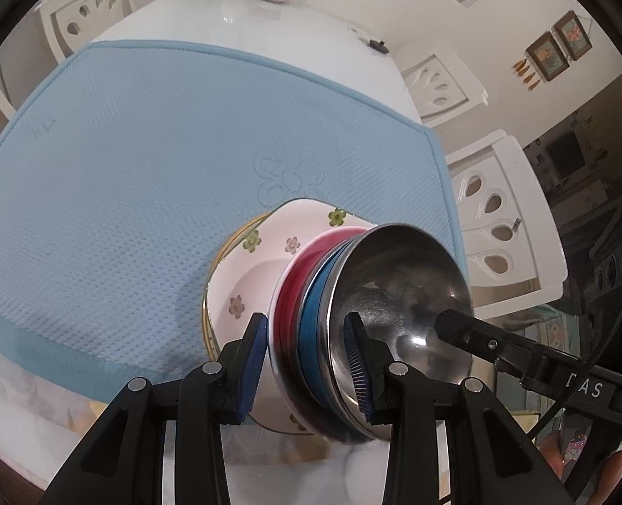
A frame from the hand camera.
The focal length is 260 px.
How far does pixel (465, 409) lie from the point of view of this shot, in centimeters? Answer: About 5.4 cm.
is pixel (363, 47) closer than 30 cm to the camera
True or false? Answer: False.
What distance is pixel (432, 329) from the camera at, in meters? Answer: About 0.137 m.
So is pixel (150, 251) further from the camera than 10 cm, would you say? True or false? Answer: True.
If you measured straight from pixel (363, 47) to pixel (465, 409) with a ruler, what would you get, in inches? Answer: About 32.5 in.
